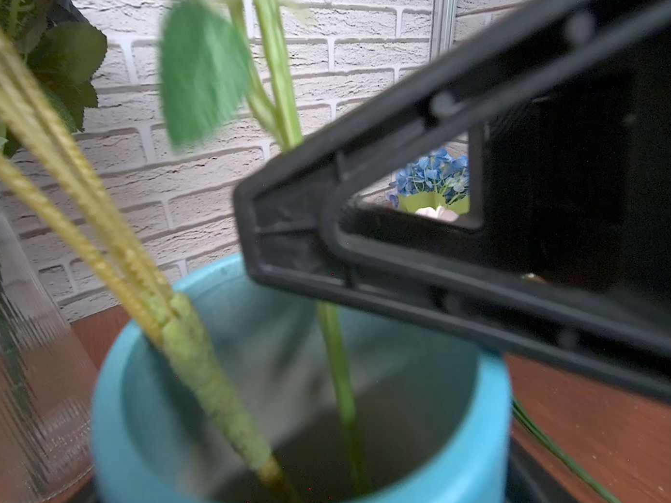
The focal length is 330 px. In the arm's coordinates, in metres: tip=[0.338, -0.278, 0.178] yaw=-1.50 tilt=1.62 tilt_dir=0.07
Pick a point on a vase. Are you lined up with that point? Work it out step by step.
Vase: at (7, 366)
Where the gripper would land if it went straight down: (321, 418)
Offset right in the picture ≈ -0.211 m
Offset up in the picture ≈ 0.095 m
Picture right, in the arm's axes = (cos(yaw), sin(yaw)) = (cos(-1.50), sin(-1.50)) = (0.071, -0.997)
Picture up, in the arm's axes = (-sin(yaw), cos(yaw)) = (0.997, 0.071)
Move = offset right · picture right + offset up · picture up = -0.211 · (0.071, -0.997) + 0.095 · (0.997, 0.071) = (0.080, 0.217) m
Goal = tip + move = (0.338, -0.278) + (0.080, 0.217) = (0.418, -0.061) m
Distance to move = √(0.080² + 0.217²) = 0.231 m
Lined up (within 0.02 m)? 0.231 ≥ 0.02, so no
